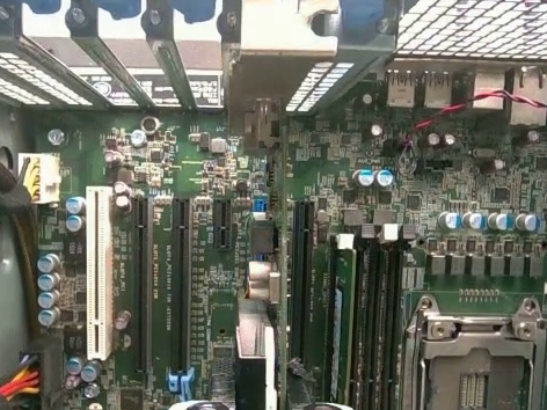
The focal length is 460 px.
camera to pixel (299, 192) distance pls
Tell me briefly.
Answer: About 23.7 centimeters.
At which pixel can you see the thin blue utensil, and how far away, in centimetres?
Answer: I can't find the thin blue utensil in this picture.
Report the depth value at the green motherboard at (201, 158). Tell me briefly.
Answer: The green motherboard at (201, 158) sits about 23.2 centimeters away.
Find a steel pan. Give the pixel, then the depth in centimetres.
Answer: I'd need a view that shows the steel pan, and this one doesn't.
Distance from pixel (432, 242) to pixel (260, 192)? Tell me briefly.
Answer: Somewhere around 9.4 centimeters.
